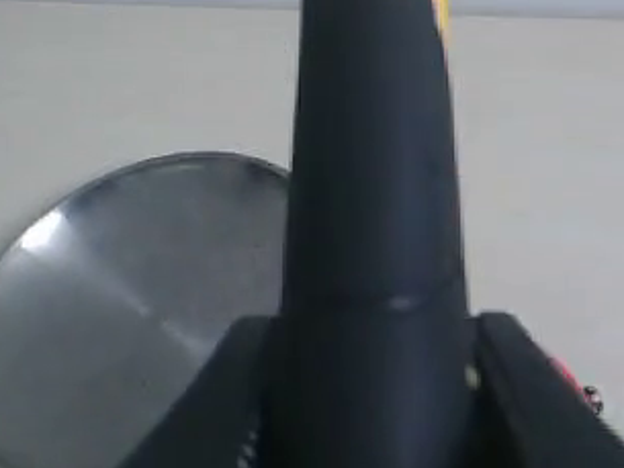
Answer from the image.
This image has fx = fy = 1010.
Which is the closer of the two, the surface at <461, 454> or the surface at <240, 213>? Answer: The surface at <461, 454>.
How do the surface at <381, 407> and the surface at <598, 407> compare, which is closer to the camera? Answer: The surface at <381, 407>.
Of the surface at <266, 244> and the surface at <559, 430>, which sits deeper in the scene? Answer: The surface at <266, 244>.
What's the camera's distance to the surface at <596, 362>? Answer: 449mm.
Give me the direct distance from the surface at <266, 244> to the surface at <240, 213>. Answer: 28mm.
